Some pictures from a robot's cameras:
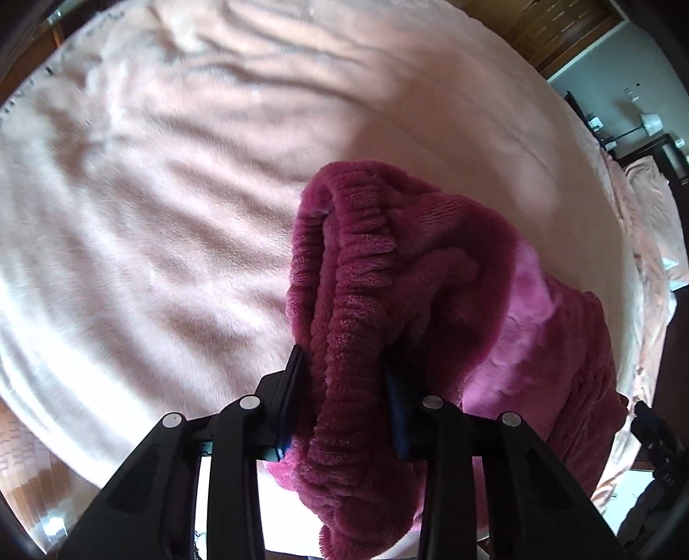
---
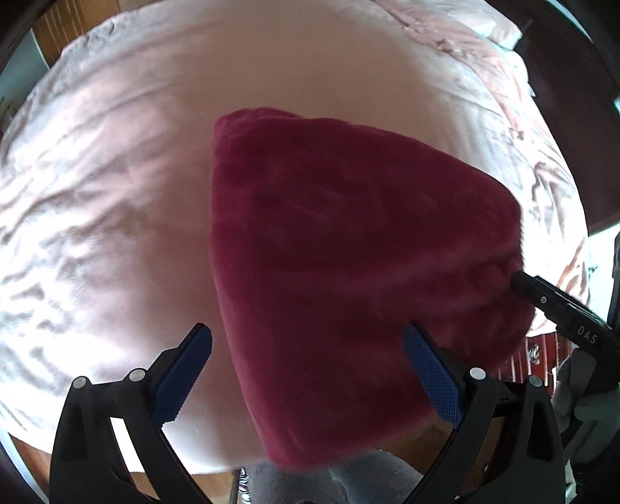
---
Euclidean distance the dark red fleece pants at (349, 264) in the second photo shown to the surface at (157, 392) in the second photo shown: 11.3 centimetres
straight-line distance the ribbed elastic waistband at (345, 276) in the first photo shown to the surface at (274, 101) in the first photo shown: 16.7 centimetres
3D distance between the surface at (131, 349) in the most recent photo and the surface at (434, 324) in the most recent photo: 24.9 centimetres
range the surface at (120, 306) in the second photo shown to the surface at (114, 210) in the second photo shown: 10.0 centimetres
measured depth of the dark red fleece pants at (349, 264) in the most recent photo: 13.5 centimetres
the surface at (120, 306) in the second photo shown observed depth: 16.3 centimetres
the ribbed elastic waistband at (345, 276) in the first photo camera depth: 10.1 centimetres
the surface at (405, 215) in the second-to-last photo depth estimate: 10.7 centimetres
